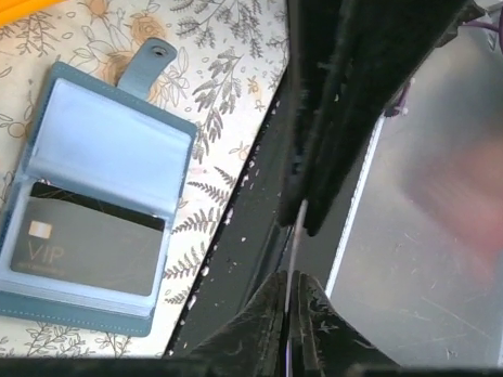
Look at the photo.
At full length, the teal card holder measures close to 15.8 cm.
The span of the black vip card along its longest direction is 8.2 cm.
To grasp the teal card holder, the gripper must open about 10.1 cm.
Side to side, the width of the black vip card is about 5.2 cm.
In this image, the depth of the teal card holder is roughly 30.4 cm.
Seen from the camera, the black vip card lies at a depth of 28.7 cm.
